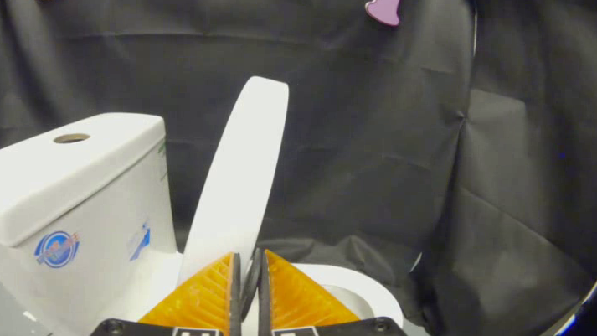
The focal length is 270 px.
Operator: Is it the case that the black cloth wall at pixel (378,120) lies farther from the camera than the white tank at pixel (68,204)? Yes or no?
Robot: Yes
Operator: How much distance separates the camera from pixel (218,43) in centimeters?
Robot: 72.2 centimeters
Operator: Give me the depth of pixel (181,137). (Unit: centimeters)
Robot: 86.2 centimeters
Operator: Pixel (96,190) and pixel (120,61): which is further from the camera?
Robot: Pixel (120,61)
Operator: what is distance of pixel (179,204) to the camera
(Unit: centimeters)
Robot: 98.8 centimeters
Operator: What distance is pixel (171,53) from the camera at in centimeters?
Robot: 70.3 centimeters
